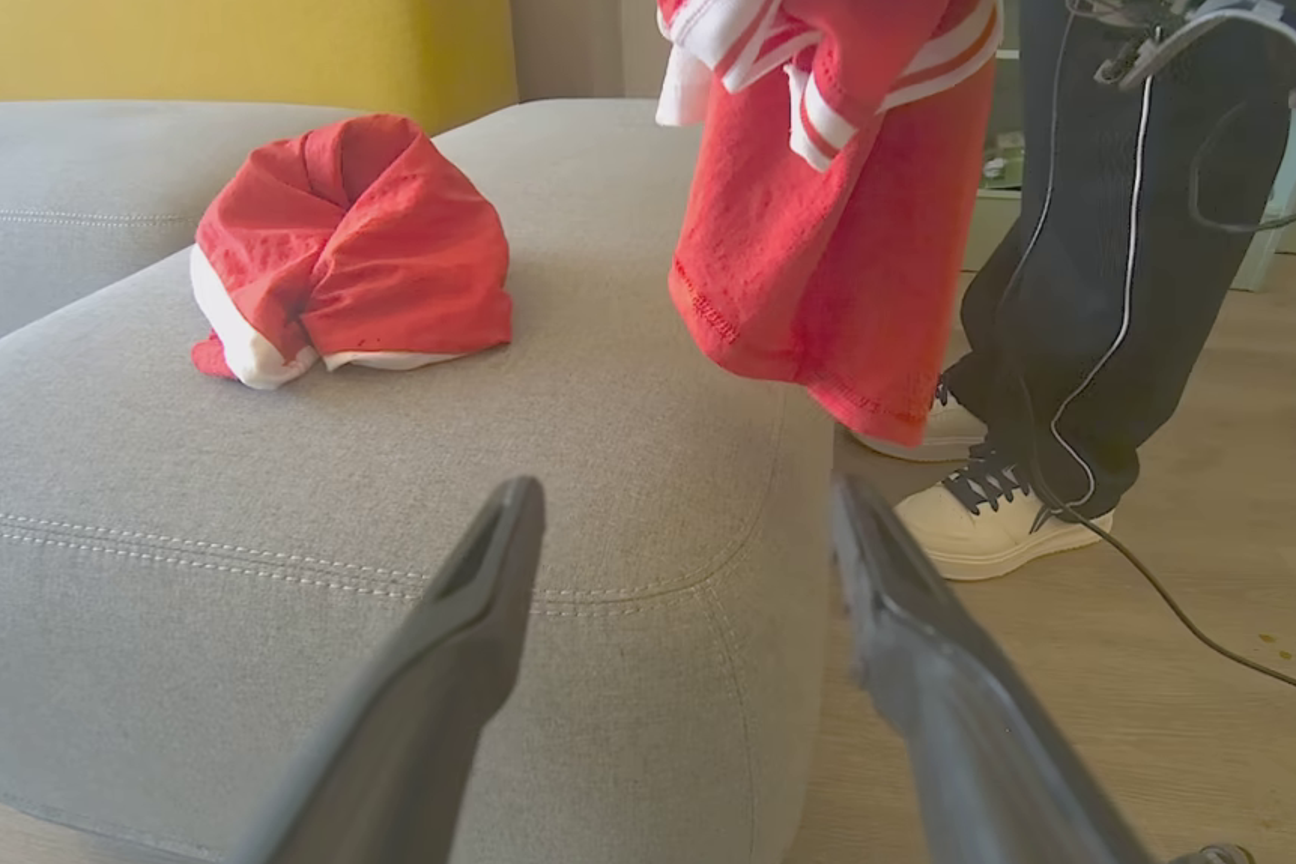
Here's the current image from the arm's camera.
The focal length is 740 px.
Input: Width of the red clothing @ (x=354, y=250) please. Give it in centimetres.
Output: 17.2 cm
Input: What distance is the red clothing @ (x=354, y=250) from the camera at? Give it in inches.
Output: 15.3 in
